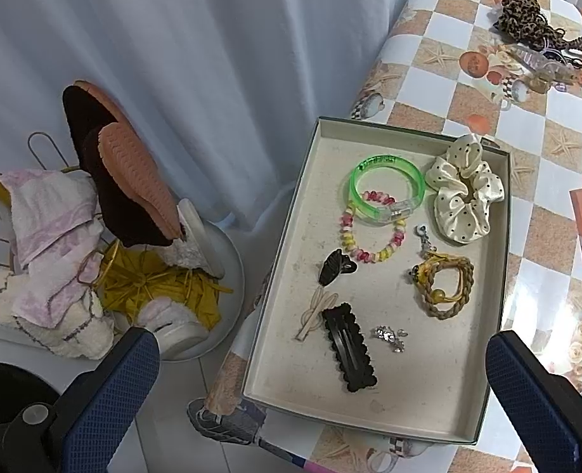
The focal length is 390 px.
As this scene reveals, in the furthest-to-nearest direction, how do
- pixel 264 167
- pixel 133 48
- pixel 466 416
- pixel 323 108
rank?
pixel 264 167 > pixel 323 108 > pixel 133 48 > pixel 466 416

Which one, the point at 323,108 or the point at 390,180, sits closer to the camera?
the point at 390,180

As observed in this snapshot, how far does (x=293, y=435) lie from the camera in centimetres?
33.1

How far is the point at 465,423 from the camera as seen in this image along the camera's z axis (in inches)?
12.11

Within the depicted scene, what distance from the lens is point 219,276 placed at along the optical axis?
3.060ft

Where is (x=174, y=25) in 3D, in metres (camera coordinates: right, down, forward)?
(-0.166, -0.285, 0.463)

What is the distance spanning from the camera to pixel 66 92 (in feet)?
1.631

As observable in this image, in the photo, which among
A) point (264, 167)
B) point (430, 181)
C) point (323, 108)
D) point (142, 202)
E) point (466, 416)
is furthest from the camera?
point (264, 167)

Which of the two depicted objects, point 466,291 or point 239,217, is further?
point 239,217

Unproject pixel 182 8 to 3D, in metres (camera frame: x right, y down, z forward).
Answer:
(-0.153, -0.306, 0.453)

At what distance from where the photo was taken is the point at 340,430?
1.073 feet

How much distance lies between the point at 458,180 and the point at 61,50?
1.762 ft

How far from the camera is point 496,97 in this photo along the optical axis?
42.1 centimetres

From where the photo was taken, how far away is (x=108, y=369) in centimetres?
8.5

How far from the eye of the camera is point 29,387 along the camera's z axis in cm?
53.6

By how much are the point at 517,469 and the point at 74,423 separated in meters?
0.385

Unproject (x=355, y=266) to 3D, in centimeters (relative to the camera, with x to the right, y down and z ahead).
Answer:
(6.0, 2.9, 36.5)

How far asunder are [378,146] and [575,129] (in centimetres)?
27.2

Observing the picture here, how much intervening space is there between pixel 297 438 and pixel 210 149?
0.528 m

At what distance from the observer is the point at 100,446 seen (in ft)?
0.242

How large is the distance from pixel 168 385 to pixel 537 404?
98.2 centimetres

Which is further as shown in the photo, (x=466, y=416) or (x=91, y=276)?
(x=91, y=276)

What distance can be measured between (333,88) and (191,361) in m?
0.720
